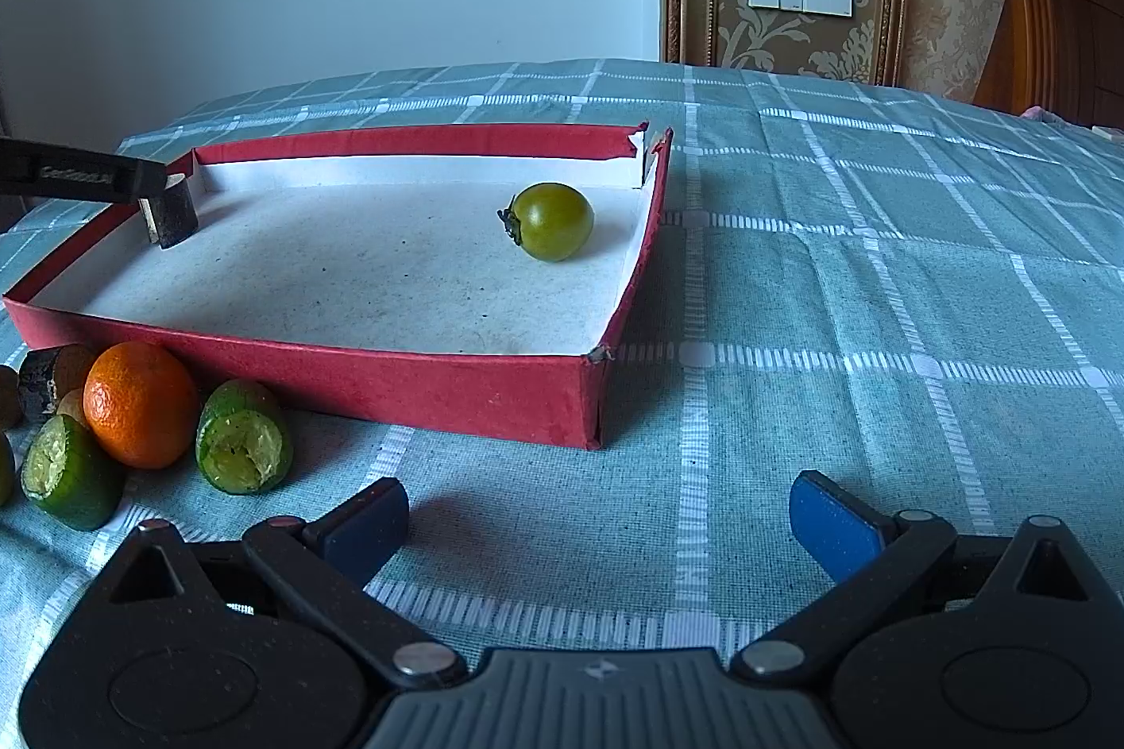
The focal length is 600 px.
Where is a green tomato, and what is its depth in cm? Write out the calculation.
Location: (546, 218)
Endpoints: (523, 190), (578, 250)
Apparent span = √((578 − 523)² + (250 − 190)²) = 81 px
True span ≈ 3.3 cm
Distance from the camera = focal length × true span ÷ apparent span = 600 × 3.3 ÷ 81 = 24.4 cm
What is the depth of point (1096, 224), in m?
0.310
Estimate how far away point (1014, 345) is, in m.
0.204
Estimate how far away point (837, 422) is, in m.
0.174
